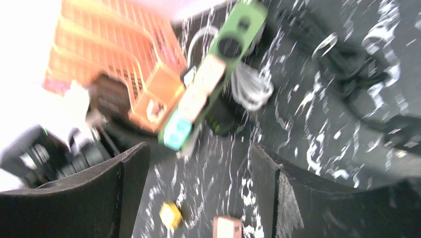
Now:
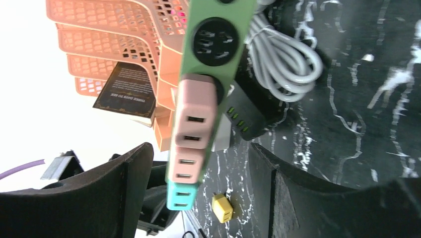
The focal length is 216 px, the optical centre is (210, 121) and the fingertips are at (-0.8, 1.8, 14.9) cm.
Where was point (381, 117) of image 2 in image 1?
[299, 119]
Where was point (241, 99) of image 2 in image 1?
[220, 109]
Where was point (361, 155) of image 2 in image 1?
[290, 140]
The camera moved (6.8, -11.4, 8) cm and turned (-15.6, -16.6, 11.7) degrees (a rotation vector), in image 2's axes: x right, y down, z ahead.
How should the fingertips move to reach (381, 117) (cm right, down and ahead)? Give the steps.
Match in image 1: (299, 119)
Lens distortion: small
Corrected for the turn = (299, 119) rotated by (15.6, 16.6, -11.7) degrees = (383, 21)
Parallax in y = 21 - 117 = -96 px
Pixels from centre = 21 - 121 = -100 px
Depth = (focal length · move down - pixels from centre · move ahead) / parallax = (216 · (-11.4) - (-100) · 8) / (-96) = (-2462.4 - (-800)) / (-96) = -1662.4 / (-96) = 17.3 cm
Right of the camera = (x - centre x) · depth / focal length = (381 - 210) · 17.3 / 216 = 13.7 cm
Down from the camera = (y - centre y) · depth / focal length = (117 - 121) · 17.3 / 216 = -0.3 cm
From the fingertips = (right, down, depth) - fingertips = (13.7, -0.3, 17.3) - (-0.8, 1.8, 14.9) = (14.5, -2.1, 2.4) cm
Between the fingers? no
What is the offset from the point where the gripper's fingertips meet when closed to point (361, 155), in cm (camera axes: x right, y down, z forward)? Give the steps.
Match in image 1: (290, 140)
Lens distortion: small
Corrected for the turn = (290, 140) rotated by (15.6, 16.6, -11.7) degrees = (372, 51)
Parallax in y = 51 - 155 = -104 px
Pixels from centre = 51 - 121 = -70 px
Depth = (focal length · move down - pixels from centre · move ahead) / parallax = (216 · (-11.4) - (-70) · 8) / (-104) = (-2462.4 - (-560)) / (-104) = -1902.4 / (-104) = 18.3 cm
Right of the camera ≈ 13.0 cm
Down from the camera ≈ 2.9 cm
From the fingertips = (right, down, depth) - fingertips = (13.0, 2.9, 18.3) - (-0.8, 1.8, 14.9) = (13.8, 1.1, 3.4) cm
Between the fingers? no
